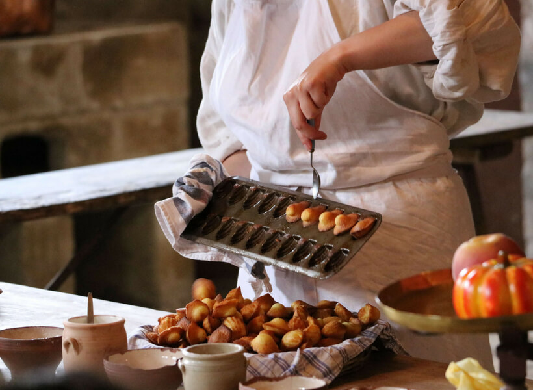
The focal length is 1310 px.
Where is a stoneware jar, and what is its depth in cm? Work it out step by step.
Pixel: (92, 342)
Edges: (63, 360), (125, 321)
Size in pixels = sqrt((125 - 63)^2 + (360 - 321)^2) = 73 px
Physical size ≈ 12.6 cm
Distance from the camera = focal length * physical size / size in pixels = 1310 * 12.6 / 73 = 226.1 cm
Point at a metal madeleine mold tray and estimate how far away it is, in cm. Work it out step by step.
Pixel: (271, 231)
Edges: (197, 215), (359, 248)
Size in pixels = sqrt((359 - 197)^2 + (248 - 215)^2) = 165 px
Physical size ≈ 33.2 cm
Distance from the camera = focal length * physical size / size in pixels = 1310 * 33.2 / 165 = 263.6 cm
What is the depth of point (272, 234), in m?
2.601
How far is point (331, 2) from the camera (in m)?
2.745
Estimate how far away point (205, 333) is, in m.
2.367
